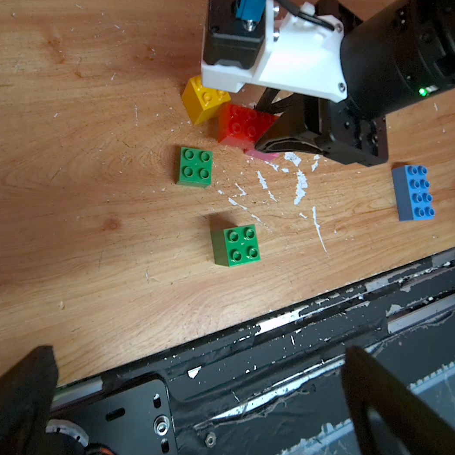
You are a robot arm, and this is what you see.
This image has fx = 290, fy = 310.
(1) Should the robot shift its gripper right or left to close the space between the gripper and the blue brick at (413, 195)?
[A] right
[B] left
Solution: A
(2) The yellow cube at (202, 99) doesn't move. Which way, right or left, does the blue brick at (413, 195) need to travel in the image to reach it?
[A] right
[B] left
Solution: B
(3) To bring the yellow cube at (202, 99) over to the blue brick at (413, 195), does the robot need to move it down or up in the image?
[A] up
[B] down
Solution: B
